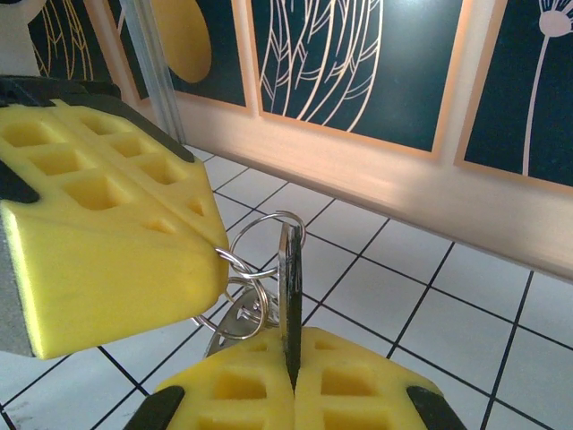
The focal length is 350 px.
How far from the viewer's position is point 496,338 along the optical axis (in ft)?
1.273

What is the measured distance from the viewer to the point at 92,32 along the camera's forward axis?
64.1 cm

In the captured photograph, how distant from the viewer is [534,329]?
15.48 inches

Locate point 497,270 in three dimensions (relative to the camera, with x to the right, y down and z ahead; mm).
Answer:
(277, 67, 461)

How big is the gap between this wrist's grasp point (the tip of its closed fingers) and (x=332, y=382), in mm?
23

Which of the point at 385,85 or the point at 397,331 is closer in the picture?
the point at 397,331

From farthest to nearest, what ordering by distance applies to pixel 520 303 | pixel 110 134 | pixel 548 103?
1. pixel 520 303
2. pixel 548 103
3. pixel 110 134

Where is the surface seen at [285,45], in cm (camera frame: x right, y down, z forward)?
(-0.2, -26.7, 54.2)

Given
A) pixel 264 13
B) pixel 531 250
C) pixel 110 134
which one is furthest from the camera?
pixel 264 13

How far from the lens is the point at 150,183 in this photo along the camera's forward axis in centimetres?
8.2

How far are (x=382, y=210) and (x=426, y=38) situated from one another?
26.7cm

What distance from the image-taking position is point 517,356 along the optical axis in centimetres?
37.0

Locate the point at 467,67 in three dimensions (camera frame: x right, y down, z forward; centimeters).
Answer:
(21.1, -17.5, 40.7)

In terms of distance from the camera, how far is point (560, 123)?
38.1cm

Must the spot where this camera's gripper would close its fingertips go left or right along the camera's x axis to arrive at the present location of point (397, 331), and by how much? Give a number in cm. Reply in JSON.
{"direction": "right", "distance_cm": 12.5}

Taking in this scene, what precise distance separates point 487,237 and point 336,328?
0.874 ft

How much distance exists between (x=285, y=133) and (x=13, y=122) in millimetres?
580

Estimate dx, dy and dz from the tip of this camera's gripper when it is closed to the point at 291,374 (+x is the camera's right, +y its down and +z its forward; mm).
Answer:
(-1, -4, -25)

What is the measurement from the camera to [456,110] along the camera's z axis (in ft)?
1.444

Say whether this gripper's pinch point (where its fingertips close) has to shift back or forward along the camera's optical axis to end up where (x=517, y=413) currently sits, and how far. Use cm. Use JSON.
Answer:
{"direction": "forward", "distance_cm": 23.5}

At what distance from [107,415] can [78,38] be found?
0.619 metres

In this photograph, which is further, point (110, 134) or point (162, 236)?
point (110, 134)

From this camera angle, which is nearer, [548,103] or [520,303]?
[548,103]

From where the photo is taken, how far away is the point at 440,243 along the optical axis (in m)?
0.508

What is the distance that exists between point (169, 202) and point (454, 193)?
0.498m

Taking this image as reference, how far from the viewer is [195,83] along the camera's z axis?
0.720 metres

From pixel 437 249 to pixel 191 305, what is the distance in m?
0.485
